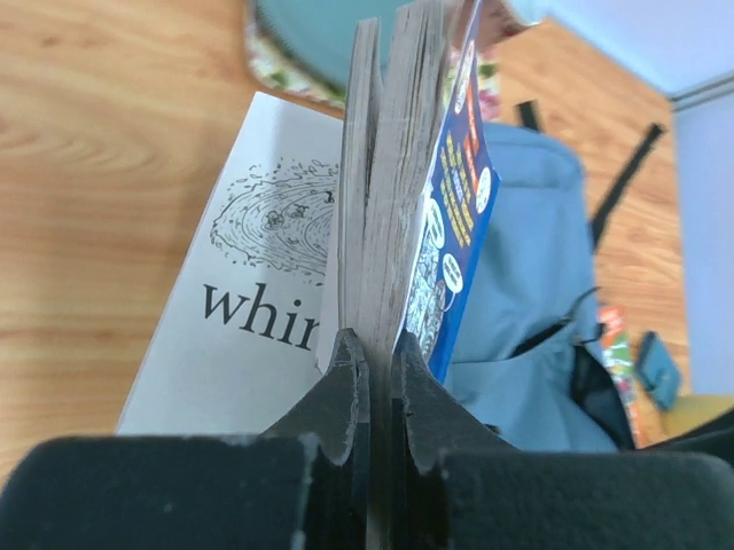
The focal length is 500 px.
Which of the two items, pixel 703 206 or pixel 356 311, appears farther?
pixel 703 206

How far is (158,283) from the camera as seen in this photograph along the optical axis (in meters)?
0.347

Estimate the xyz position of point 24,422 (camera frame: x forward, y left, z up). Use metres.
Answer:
(0.295, 0.201, -0.087)

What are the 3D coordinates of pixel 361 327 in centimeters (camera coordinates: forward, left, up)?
(13.0, 0.1, -1.4)

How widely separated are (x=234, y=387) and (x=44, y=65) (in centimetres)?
28.2

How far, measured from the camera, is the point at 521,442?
49.7 centimetres

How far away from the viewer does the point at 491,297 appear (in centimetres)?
39.6

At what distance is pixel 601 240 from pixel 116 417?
63.1cm

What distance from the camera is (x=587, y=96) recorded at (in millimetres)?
709

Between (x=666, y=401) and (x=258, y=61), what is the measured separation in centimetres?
72.4

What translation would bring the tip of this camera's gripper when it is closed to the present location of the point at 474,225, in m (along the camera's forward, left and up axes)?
(0.053, -0.039, 0.039)

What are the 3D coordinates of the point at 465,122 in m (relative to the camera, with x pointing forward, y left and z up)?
(0.168, -0.034, 0.052)

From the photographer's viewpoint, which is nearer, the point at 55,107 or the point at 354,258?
the point at 354,258

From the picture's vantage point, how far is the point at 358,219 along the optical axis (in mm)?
136

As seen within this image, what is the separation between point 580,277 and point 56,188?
0.492 meters

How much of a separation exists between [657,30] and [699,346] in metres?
0.533

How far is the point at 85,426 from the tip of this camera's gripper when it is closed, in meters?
0.255

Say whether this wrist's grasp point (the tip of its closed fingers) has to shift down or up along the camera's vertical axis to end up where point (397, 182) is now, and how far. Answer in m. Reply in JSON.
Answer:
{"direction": "up", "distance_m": 0.043}

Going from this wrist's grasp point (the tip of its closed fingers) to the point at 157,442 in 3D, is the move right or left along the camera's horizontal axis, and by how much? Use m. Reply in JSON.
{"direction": "left", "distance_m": 0.019}

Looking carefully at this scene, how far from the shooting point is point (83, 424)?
0.312 meters

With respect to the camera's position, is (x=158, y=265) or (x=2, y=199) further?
(x=158, y=265)

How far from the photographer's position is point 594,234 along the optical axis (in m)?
0.672

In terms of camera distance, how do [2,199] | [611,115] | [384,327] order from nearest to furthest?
[384,327]
[2,199]
[611,115]

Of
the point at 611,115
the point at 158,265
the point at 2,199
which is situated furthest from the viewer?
the point at 611,115

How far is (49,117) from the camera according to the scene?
0.320 meters

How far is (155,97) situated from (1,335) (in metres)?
0.185

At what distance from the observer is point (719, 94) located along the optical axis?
85.7 cm
